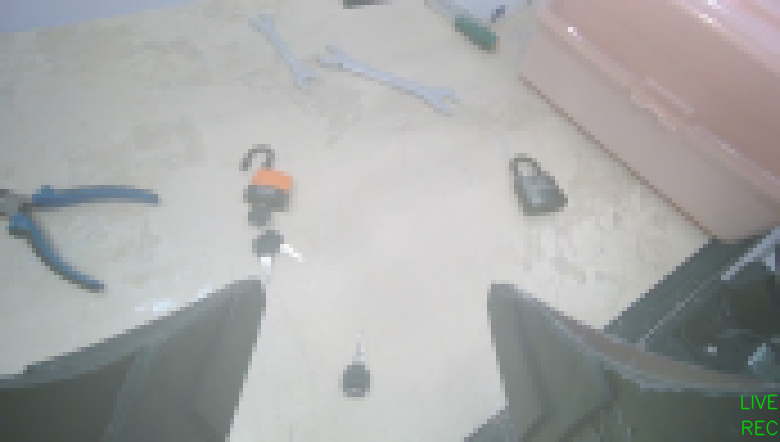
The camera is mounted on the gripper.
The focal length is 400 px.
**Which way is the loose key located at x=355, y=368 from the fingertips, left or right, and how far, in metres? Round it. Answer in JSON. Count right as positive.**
{"right_m": -0.03}

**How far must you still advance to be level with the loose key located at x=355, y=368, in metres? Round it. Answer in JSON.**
{"estimate_m": 0.07}

